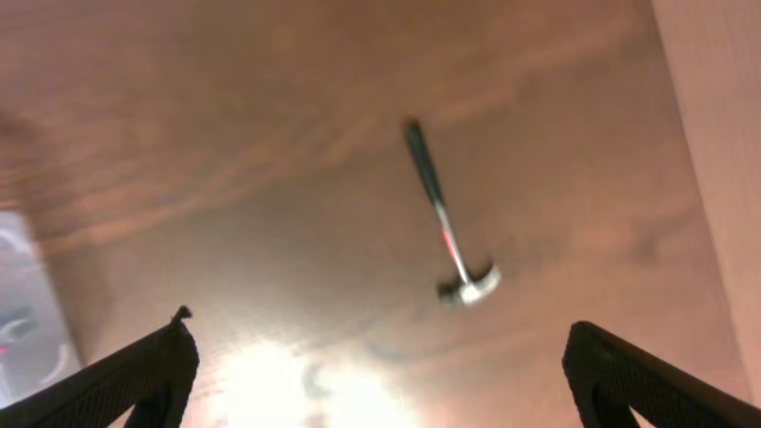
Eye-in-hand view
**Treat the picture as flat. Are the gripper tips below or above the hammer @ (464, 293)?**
below

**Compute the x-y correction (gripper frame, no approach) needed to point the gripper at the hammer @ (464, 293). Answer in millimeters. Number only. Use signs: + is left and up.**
-87, -166

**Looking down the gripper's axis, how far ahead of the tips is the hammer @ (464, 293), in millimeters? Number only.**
251

